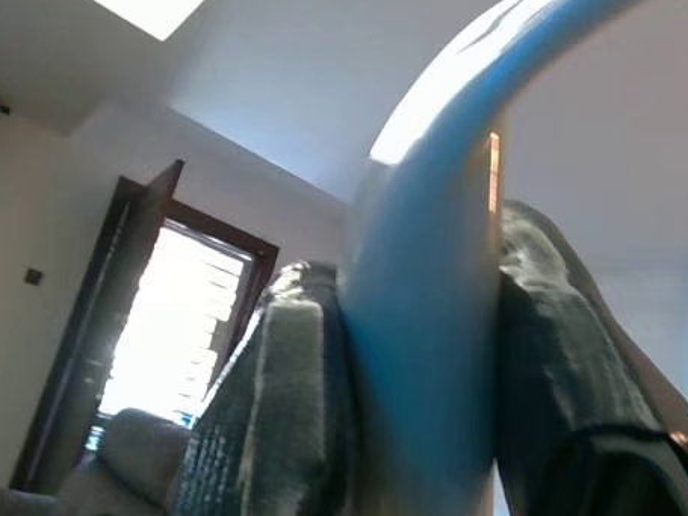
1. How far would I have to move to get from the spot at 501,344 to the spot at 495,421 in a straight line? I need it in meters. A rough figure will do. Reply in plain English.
The spot at 501,344 and the spot at 495,421 sit about 0.01 meters from each other.
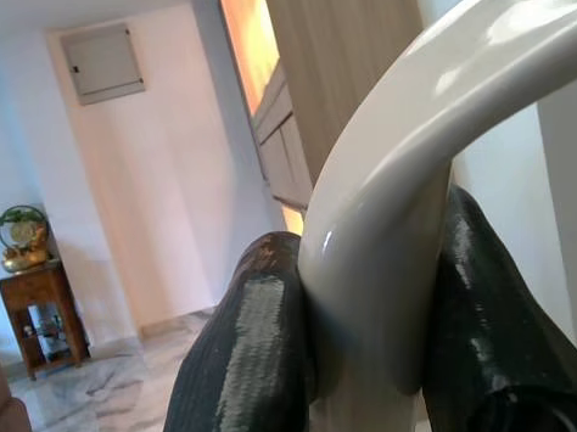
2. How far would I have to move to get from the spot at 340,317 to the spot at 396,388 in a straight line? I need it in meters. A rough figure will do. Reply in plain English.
The spot at 340,317 and the spot at 396,388 sit about 0.02 meters from each other.
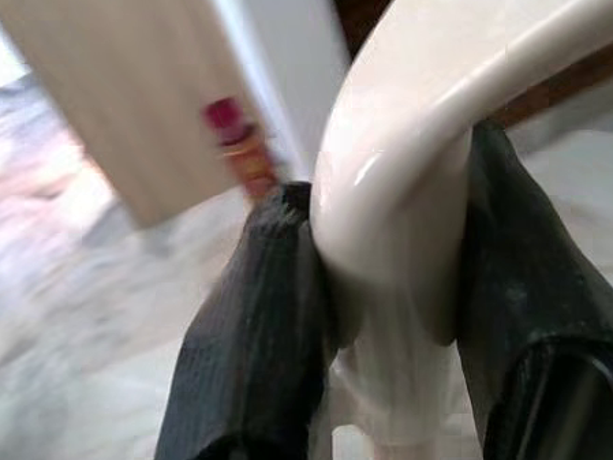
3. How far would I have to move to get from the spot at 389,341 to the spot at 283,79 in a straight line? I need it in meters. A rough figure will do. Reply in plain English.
The spot at 389,341 and the spot at 283,79 sit about 0.91 meters from each other.
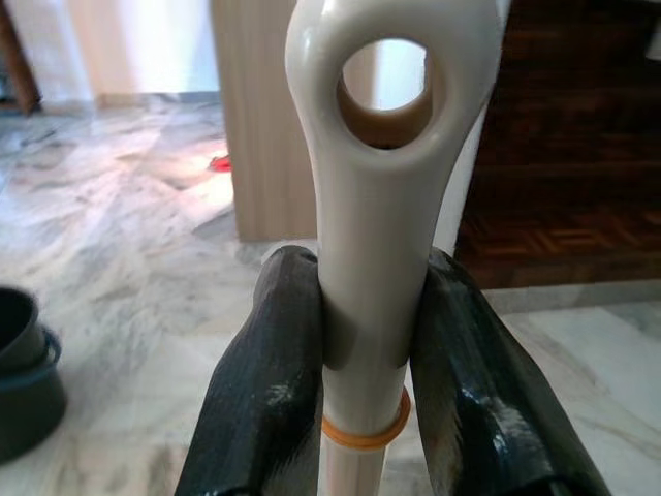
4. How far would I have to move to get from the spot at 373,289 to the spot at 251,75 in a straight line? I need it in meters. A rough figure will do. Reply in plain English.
The spot at 373,289 and the spot at 251,75 sit about 1.19 meters from each other.
